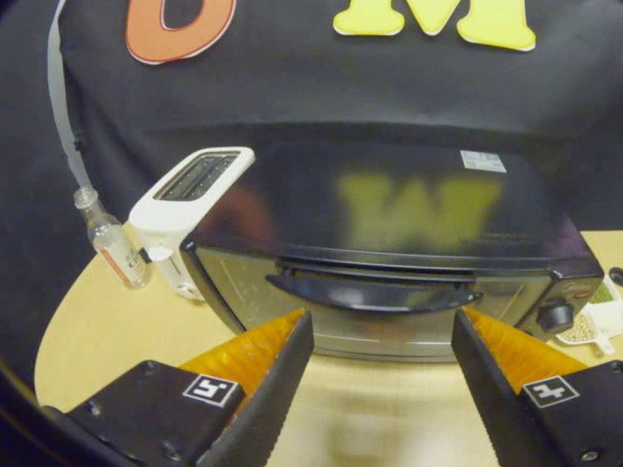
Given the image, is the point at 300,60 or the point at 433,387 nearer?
the point at 433,387

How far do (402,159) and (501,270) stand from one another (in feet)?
0.612

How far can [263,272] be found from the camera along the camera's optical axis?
21.9 cm

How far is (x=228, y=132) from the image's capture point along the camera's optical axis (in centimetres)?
52.2

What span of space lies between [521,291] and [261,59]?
53.4 cm

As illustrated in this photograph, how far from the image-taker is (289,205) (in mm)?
252

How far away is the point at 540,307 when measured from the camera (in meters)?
0.172

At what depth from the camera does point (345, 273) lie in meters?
0.191

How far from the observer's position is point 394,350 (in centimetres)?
26.8

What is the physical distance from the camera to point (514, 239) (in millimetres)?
179

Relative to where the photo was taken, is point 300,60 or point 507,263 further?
point 300,60

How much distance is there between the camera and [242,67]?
0.446 meters

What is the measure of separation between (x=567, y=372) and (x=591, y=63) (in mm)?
614

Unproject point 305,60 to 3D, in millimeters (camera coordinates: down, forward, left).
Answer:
(-328, 425, 29)

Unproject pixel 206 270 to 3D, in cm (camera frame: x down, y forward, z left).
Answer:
(3.7, 24.0, 9.0)

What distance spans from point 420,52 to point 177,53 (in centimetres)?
46.3

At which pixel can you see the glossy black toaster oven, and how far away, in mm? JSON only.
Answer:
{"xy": [388, 251], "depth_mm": 192}

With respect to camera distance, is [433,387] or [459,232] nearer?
[459,232]
